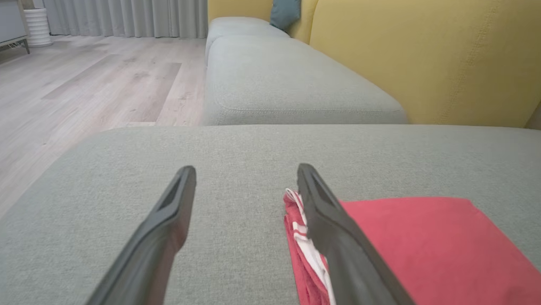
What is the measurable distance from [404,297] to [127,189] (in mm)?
321

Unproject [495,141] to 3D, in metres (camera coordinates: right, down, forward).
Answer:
(0.414, -0.020, 0.505)

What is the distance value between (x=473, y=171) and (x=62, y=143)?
52.16 inches

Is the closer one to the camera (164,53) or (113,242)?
(113,242)

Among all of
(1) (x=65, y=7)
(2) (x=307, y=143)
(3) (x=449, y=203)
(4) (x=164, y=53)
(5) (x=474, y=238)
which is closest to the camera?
(5) (x=474, y=238)

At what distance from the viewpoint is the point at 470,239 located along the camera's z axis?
0.773 ft

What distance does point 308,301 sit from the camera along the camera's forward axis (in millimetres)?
214

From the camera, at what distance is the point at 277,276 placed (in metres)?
0.230

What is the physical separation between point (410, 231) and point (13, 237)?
0.394 metres

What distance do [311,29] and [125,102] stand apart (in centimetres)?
119.0

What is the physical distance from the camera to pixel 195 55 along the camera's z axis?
8.453 feet

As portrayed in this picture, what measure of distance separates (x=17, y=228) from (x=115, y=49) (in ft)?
9.386

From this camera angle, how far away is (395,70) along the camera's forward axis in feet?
2.820

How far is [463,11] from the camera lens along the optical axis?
0.646 meters

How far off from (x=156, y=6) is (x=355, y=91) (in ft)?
11.067

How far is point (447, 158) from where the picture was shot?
16.52 inches

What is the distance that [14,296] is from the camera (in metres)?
0.189

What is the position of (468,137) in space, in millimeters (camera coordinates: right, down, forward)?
(367, -28, 510)

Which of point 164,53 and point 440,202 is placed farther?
point 164,53

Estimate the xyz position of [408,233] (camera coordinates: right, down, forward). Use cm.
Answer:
(12.3, 7.2, 24.4)

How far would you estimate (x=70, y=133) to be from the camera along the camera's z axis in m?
1.082

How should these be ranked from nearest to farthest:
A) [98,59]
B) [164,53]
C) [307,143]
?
[307,143], [98,59], [164,53]

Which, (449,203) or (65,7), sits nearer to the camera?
(449,203)
